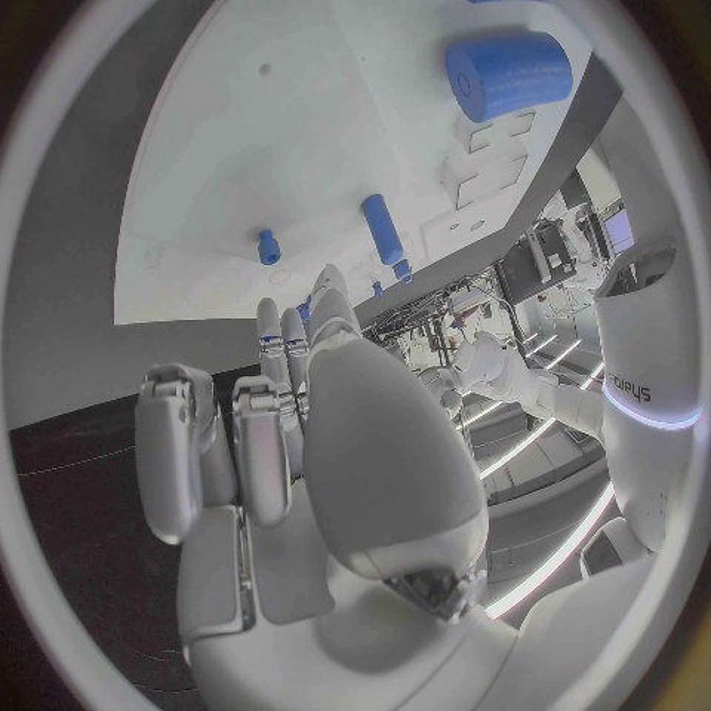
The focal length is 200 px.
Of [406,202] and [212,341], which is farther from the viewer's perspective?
[212,341]

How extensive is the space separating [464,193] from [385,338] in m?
0.760

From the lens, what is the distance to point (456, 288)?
2.203 ft

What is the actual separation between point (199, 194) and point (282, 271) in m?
0.116

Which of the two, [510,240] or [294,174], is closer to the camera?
[294,174]

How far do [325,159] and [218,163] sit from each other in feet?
0.177

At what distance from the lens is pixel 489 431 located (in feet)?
10.618

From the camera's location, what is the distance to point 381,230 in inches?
4.72

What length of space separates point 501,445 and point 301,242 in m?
4.317

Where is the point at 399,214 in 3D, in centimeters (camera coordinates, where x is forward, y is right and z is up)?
(16.3, 4.7, 10.5)

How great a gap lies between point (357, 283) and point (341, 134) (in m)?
0.226

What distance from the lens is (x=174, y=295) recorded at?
128 millimetres

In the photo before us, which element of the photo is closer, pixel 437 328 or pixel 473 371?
pixel 473 371

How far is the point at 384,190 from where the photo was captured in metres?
0.127

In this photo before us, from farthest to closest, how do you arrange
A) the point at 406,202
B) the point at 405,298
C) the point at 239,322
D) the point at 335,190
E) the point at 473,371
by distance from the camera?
the point at 405,298, the point at 473,371, the point at 239,322, the point at 406,202, the point at 335,190

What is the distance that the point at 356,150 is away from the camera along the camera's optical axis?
3.46 inches

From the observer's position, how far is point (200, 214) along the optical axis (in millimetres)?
79

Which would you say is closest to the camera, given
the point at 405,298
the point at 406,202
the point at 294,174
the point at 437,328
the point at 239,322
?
the point at 294,174

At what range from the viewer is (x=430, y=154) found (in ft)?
0.345

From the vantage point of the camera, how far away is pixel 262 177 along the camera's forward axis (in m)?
0.081

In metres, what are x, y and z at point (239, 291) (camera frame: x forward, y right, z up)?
(0.179, -0.110, 0.052)

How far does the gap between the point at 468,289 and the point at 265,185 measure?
30.39 inches

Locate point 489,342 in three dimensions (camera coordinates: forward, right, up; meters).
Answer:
(0.355, 0.294, 0.021)
